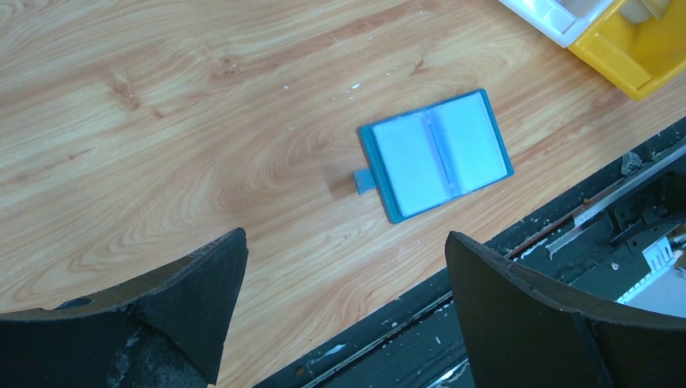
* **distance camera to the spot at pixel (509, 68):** 404 mm
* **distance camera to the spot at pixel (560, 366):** 70 mm
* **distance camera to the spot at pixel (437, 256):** 370 mm
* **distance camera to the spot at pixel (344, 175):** 347 mm
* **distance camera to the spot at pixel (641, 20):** 450 mm
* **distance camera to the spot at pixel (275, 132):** 332 mm
